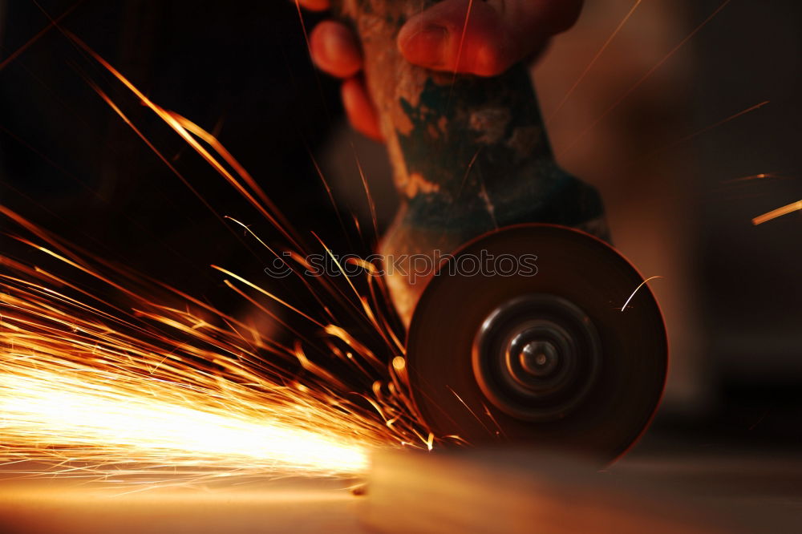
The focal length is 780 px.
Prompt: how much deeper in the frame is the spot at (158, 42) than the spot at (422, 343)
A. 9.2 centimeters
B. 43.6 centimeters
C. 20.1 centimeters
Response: A

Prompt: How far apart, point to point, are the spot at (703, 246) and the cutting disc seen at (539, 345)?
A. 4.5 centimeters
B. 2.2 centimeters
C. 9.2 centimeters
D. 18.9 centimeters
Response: D

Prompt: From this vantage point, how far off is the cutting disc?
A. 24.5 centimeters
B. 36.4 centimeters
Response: B

